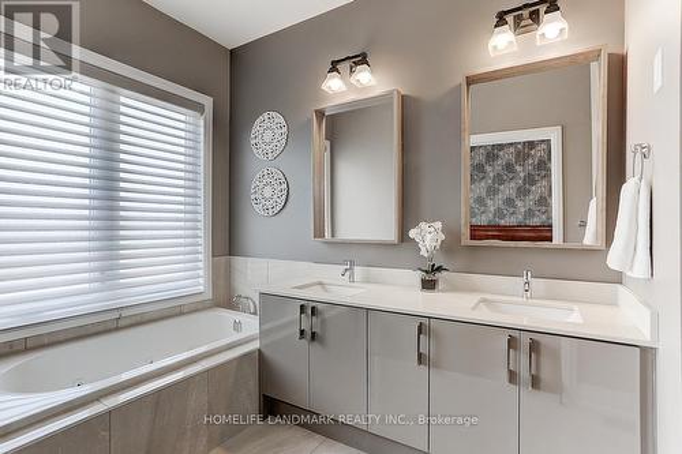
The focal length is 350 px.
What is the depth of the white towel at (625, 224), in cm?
133.7
